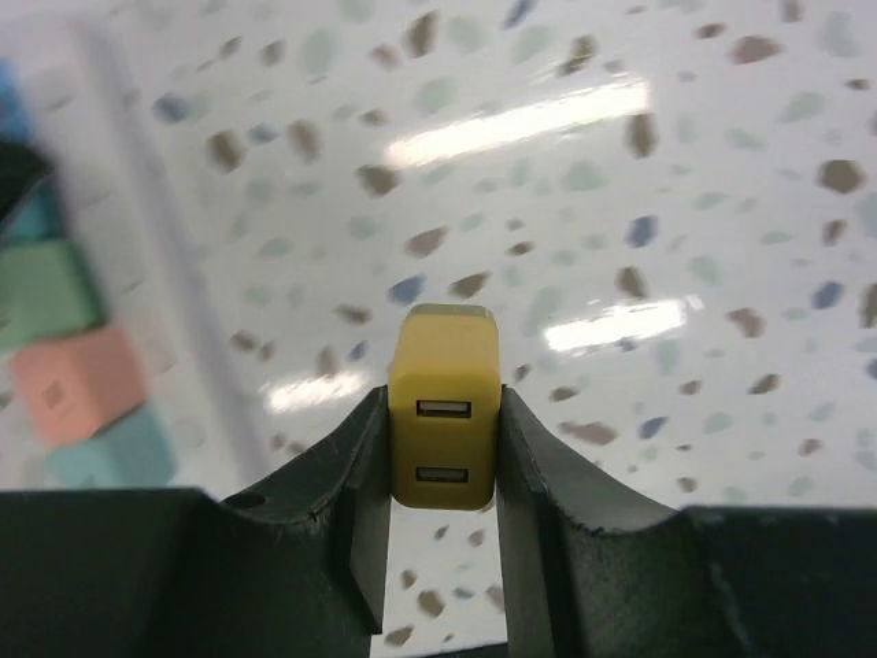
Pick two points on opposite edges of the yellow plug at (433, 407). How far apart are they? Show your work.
Physical size ≈ 2.4 cm
Opposite edges: (389, 407), (499, 407)
Apparent size = 499 - 389 = 110 px
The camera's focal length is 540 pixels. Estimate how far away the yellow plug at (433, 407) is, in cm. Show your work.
Distance = focal length × physical size / apparent size = 540 × 2.4 / 110 = 11.8 cm
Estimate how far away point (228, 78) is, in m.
0.258
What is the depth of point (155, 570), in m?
0.031
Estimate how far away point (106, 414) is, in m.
0.238
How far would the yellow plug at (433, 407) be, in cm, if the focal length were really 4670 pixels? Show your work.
Distance = focal length × physical size / apparent size = 4670 × 2.4 / 110 = 101.9 cm
